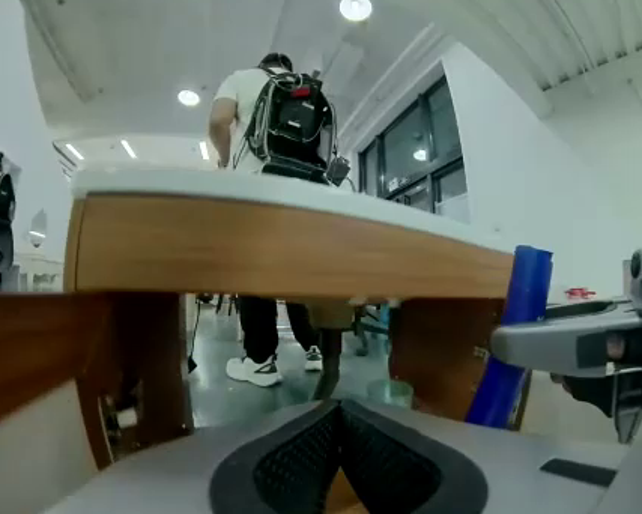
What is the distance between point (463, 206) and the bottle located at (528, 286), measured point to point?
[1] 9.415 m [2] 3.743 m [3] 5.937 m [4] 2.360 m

2

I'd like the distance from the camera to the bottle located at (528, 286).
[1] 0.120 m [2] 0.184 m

1

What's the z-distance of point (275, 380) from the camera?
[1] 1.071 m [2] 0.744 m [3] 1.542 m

2

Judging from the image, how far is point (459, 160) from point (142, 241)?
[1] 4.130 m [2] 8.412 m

1

